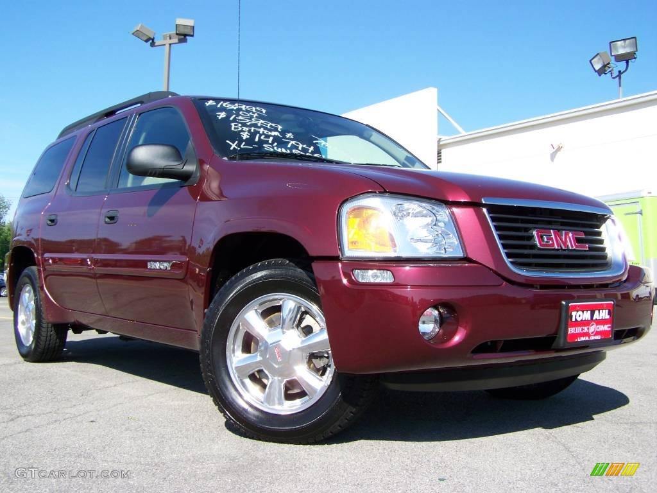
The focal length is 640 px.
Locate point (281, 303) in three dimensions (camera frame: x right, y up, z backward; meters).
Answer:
(-0.21, -0.25, -2.85)

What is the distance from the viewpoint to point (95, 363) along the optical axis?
5098mm

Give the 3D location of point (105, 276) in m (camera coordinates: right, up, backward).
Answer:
(-1.40, -0.19, -3.99)

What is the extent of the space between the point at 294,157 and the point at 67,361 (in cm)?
304

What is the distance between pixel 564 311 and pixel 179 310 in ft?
6.36

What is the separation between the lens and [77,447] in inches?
110

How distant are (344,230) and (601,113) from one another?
16.2 metres

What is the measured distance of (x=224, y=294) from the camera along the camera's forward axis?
2.98 m

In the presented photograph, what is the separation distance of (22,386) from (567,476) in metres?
3.41

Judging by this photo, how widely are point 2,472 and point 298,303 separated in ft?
4.41

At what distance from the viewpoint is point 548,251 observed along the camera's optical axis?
2771mm

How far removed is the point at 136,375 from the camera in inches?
179

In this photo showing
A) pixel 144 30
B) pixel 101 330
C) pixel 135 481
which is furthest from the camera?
pixel 144 30

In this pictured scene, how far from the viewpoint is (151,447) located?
2787mm

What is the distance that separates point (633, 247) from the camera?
12.1m

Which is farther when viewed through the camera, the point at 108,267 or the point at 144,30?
the point at 144,30

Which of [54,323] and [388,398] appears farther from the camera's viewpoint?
[54,323]

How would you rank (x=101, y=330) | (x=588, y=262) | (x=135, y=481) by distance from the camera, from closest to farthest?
(x=135, y=481)
(x=588, y=262)
(x=101, y=330)

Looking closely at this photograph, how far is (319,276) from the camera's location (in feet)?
8.46

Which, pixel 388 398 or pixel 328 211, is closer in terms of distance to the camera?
pixel 328 211

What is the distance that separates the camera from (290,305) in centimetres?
281

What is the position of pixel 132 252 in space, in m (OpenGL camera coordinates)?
(-1.14, -0.04, -3.69)

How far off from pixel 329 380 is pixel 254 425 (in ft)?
1.36
